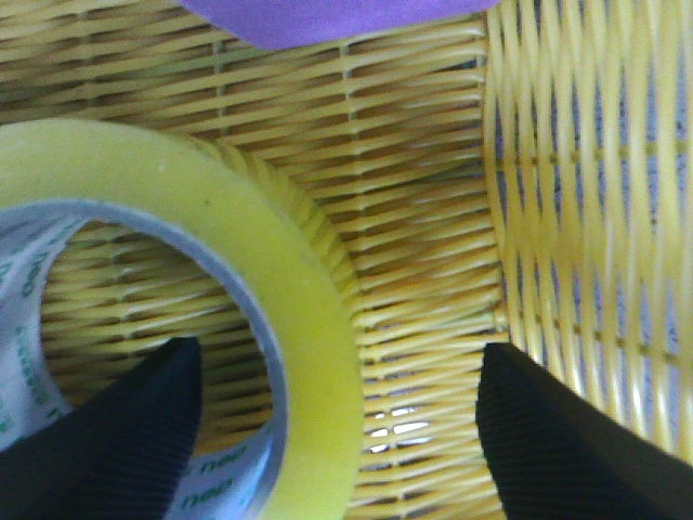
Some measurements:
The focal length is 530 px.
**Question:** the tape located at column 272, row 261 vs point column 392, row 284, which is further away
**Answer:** The farther one is point column 392, row 284.

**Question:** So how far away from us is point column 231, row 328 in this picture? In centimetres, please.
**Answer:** Its depth is about 15.4 cm.

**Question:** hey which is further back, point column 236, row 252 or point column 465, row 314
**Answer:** It would be point column 465, row 314.

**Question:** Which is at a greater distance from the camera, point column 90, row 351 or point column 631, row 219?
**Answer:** Point column 90, row 351 is further away.

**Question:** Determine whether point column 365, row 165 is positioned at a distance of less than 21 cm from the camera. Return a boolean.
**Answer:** true

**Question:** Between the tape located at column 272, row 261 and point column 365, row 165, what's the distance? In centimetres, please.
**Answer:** 5.5 cm

